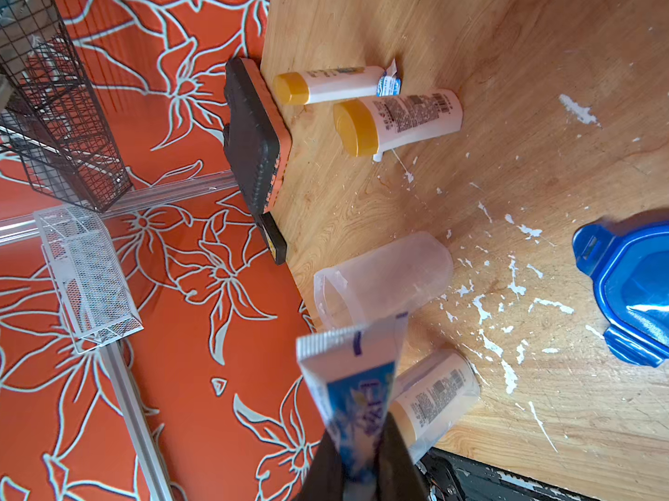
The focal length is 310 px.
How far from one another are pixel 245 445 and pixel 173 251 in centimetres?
48.3

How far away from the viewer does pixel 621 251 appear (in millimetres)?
186

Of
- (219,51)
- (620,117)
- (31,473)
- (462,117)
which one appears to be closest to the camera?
(620,117)

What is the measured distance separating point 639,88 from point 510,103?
7.9 centimetres

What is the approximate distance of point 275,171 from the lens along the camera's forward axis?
0.634 meters

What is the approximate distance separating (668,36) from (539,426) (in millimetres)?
314

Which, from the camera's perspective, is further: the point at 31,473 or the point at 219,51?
the point at 31,473

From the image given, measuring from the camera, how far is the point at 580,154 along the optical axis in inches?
7.88

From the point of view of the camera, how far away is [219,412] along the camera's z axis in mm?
761

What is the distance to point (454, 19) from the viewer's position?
0.818 ft

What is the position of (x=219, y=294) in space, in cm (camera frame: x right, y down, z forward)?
(-29.5, 10.8, 84.5)

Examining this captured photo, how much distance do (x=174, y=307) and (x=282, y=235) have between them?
0.309 metres

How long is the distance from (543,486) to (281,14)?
67.4 centimetres

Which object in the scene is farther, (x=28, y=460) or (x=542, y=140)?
(x=28, y=460)

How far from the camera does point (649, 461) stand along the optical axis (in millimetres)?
218

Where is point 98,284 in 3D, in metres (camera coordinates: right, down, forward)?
(-0.498, 0.069, 0.710)

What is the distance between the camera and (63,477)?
2.117 feet

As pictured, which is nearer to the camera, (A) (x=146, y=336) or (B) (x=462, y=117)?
(B) (x=462, y=117)

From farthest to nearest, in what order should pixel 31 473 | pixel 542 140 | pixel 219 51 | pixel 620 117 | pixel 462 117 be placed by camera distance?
pixel 31 473 → pixel 219 51 → pixel 462 117 → pixel 542 140 → pixel 620 117

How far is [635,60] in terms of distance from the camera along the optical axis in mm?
163

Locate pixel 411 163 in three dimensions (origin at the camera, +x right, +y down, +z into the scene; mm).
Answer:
(88, -91, 343)

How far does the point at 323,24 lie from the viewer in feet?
1.317

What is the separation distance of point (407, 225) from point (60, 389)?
77.3 centimetres
